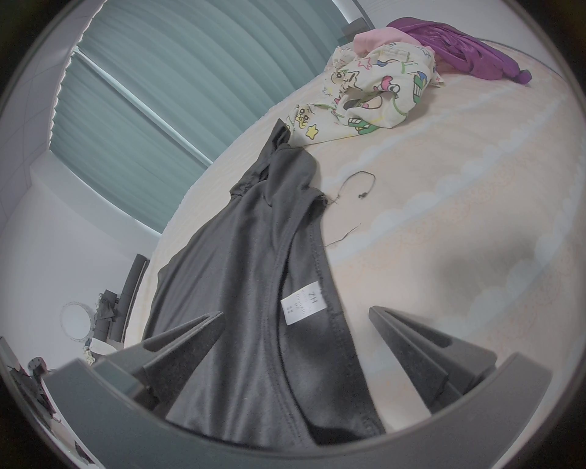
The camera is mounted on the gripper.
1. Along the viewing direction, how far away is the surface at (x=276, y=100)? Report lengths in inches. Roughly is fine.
The estimated depth of the surface at (x=276, y=100) from the camera is 43 in.
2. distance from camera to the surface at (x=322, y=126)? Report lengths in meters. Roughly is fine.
The surface at (x=322, y=126) is at a depth of 0.19 m.
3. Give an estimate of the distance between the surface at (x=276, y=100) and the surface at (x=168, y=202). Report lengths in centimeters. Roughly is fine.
The surface at (x=276, y=100) and the surface at (x=168, y=202) sit about 177 cm from each other.
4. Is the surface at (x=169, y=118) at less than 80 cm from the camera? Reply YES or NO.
NO
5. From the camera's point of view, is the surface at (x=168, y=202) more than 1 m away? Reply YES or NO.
YES
